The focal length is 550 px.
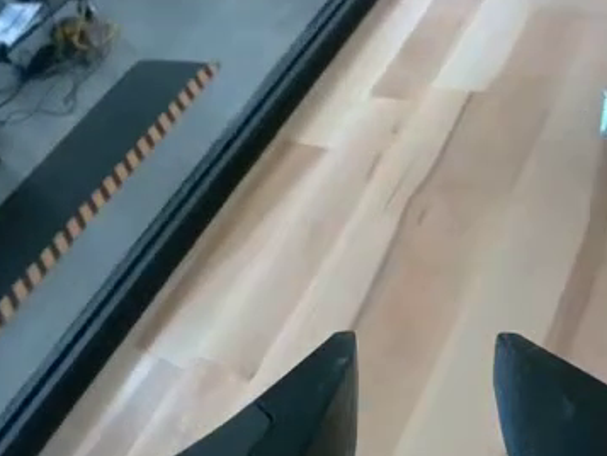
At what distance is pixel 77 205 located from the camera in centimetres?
200.1

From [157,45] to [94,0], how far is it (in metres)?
0.78

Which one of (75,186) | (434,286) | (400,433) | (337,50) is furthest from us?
(75,186)

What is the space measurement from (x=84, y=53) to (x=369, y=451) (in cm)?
307.4

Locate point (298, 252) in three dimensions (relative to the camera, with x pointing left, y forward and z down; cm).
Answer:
(0.2, 33.6, 1.5)

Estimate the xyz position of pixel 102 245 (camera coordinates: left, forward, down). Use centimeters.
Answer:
(65.3, 192.2, 6.3)

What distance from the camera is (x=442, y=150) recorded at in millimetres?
342

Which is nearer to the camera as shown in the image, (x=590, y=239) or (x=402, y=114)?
(x=590, y=239)

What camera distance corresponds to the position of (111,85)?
2619 millimetres

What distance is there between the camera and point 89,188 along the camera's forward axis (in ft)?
6.71

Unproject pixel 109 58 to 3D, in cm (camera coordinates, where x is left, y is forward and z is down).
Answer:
(90.8, 281.6, -80.2)

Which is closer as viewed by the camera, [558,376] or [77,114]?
[558,376]

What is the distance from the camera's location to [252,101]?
0.43 metres

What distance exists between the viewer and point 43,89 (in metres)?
2.85

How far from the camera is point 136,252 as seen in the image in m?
0.37

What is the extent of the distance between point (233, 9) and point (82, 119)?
842mm

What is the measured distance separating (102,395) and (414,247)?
196 mm

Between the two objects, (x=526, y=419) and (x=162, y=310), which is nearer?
(x=526, y=419)

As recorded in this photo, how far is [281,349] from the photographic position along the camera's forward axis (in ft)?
0.97

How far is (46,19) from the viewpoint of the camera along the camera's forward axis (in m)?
2.93

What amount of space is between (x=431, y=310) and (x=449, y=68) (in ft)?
0.65

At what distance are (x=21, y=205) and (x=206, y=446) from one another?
2316 mm

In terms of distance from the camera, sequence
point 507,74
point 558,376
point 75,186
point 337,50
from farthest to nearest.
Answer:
1. point 75,186
2. point 337,50
3. point 507,74
4. point 558,376
